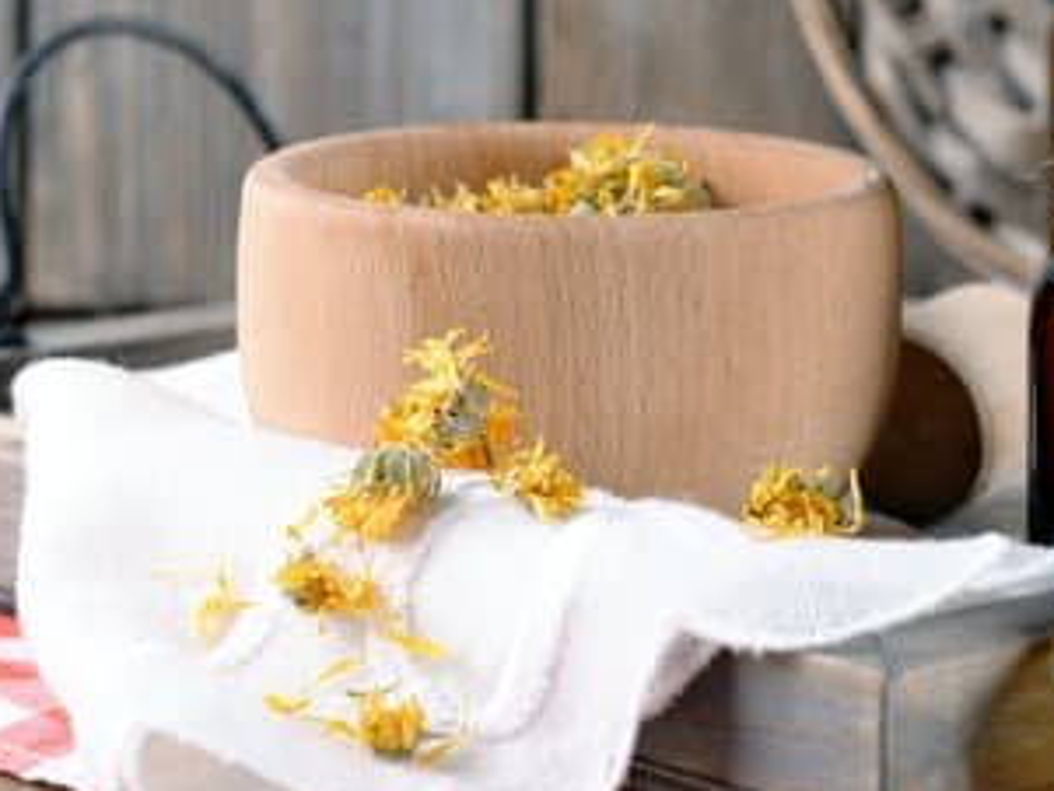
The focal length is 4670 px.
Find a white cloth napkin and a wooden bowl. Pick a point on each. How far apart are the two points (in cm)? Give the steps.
White cloth napkin: pixel (467, 589), depth ≈ 79.3 cm
Wooden bowl: pixel (583, 299), depth ≈ 83.4 cm
Offset across the image ≈ 5.3 cm
Depth offset = 83.4 - 79.3 = 4.1 cm
Straight-line distance = √(offset across the image² + depth offset²) = √(5.3² + 4.1²) = 6.7 cm
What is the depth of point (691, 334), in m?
0.841
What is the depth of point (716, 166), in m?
0.935
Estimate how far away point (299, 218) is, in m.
0.851
